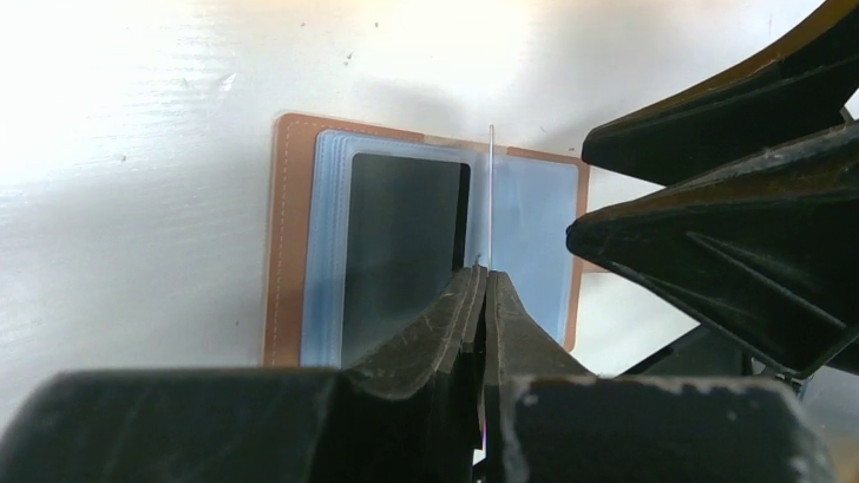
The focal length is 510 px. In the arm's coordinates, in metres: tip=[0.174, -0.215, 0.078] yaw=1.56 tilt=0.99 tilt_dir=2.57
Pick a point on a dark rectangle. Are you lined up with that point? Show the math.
Dark rectangle: pixel (402, 242)
Where the gripper would land, going straight down: (388, 251)
Error right in the image ≈ 0.006 m
Error up in the image ≈ 0.003 m
Image right, in the arm's axes = (cos(yaw), sin(yaw)) = (cos(1.56), sin(1.56)) = (0.011, 1.000)
Image up, in the arm's axes = (-sin(yaw), cos(yaw)) = (-1.000, 0.011)
Move = error right * image right + error up * image up = 0.006 * (0.011, 1.000) + 0.003 * (-1.000, 0.011) = (-0.003, 0.006) m
Goal = tip + move = (0.174, -0.215) + (-0.003, 0.006) = (0.171, -0.209) m
Distance to move = sqrt((-0.003)^2 + 0.006^2) = 0.007 m
Lined up (within 0.02 m)? 0.007 < 0.02, so yes
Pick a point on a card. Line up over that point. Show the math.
Card: pixel (490, 194)
Where the gripper would land, going straight down: (388, 251)
Error right in the image ≈ 0.052 m
Error up in the image ≈ 0.021 m
Image right, in the arm's axes = (cos(yaw), sin(yaw)) = (cos(1.56), sin(1.56)) = (0.011, 1.000)
Image up, in the arm's axes = (-sin(yaw), cos(yaw)) = (-1.000, 0.011)
Move = error right * image right + error up * image up = 0.052 * (0.011, 1.000) + 0.021 * (-1.000, 0.011) = (-0.020, 0.052) m
Goal = tip + move = (0.174, -0.215) + (-0.020, 0.052) = (0.154, -0.163) m
Distance to move = sqrt((-0.020)^2 + 0.052^2) = 0.056 m
Lined up before moving (within 0.02 m)? 0.056 >= 0.02, so no
